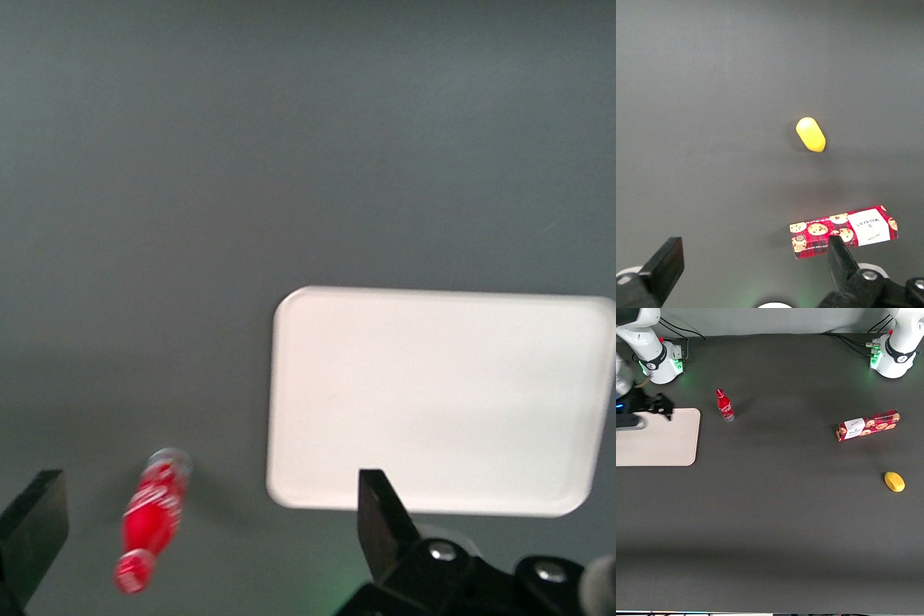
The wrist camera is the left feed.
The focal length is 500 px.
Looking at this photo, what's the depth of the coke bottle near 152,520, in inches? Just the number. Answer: 19.5
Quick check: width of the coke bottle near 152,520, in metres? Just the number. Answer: 0.054
